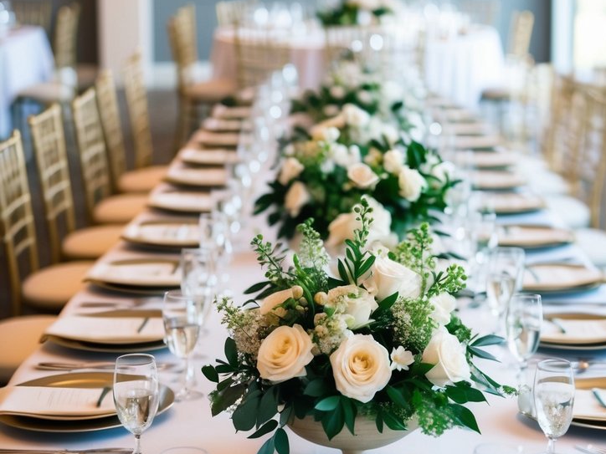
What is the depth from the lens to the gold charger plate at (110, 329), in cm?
222.5
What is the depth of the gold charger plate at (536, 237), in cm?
312.1
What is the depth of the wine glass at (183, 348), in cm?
196.0
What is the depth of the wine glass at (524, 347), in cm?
194.0
